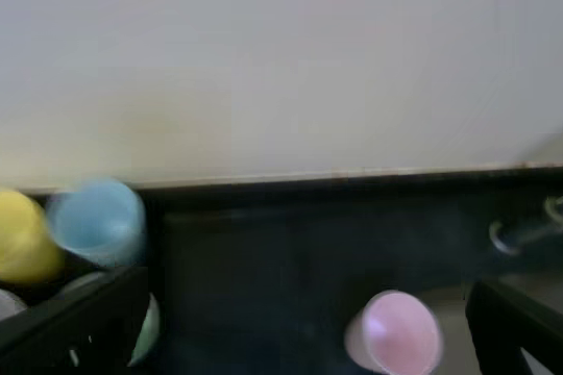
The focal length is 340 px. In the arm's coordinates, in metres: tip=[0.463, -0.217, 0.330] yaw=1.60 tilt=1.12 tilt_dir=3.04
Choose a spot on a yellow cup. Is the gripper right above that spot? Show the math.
Yellow cup: at (11, 251)
Where the gripper would land: below the picture
Offset right in the picture ≈ -0.201 m
Offset up in the picture ≈ 0.084 m
Picture right, in the arm's axes = (cos(yaw), sin(yaw)) = (cos(1.60), sin(1.60)) = (-0.029, 1.000)
Picture up, in the arm's axes = (-sin(yaw), cos(yaw)) = (-1.000, -0.029)
Move = offset right × picture right + offset up × picture up = -0.201 × (-0.029, 1.000) + 0.084 × (-1.000, -0.029) = (-0.078, -0.203) m
Goal = tip + move = (0.463, -0.217) + (-0.078, -0.203) = (0.385, -0.420) m
Distance to move = √((-0.078)² + (-0.203)²) = 0.217 m
Lined up (within 0.02 m)? 0.217 ≥ 0.02, so no
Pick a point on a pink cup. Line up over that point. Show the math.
Pink cup: at (394, 333)
Where the gripper would land: below the picture
Offset right in the picture ≈ 0.169 m
Offset up in the picture ≈ 0.066 m
Picture right, in the arm's axes = (cos(yaw), sin(yaw)) = (cos(1.60), sin(1.60)) = (-0.029, 1.000)
Picture up, in the arm's axes = (-sin(yaw), cos(yaw)) = (-1.000, -0.029)
Move = offset right × picture right + offset up × picture up = 0.169 × (-0.029, 1.000) + 0.066 × (-1.000, -0.029) = (-0.071, 0.167) m
Goal = tip + move = (0.463, -0.217) + (-0.071, 0.167) = (0.392, -0.050) m
Distance to move = √((-0.071)² + 0.167²) = 0.181 m
Lined up already (within 0.02 m)? 0.181 ≥ 0.02, so no
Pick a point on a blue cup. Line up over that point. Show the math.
Blue cup: at (95, 214)
Where the gripper would land: below the picture
Offset right in the picture ≈ -0.152 m
Offset up in the picture ≈ 0.134 m
Picture right, in the arm's axes = (cos(yaw), sin(yaw)) = (cos(1.60), sin(1.60)) = (-0.029, 1.000)
Picture up, in the arm's axes = (-sin(yaw), cos(yaw)) = (-1.000, -0.029)
Move = offset right × picture right + offset up × picture up = -0.152 × (-0.029, 1.000) + 0.134 × (-1.000, -0.029) = (-0.130, -0.156) m
Goal = tip + move = (0.463, -0.217) + (-0.130, -0.156) = (0.333, -0.373) m
Distance to move = √((-0.130)² + (-0.156)²) = 0.203 m
Lined up already (within 0.02 m)? 0.203 ≥ 0.02, so no
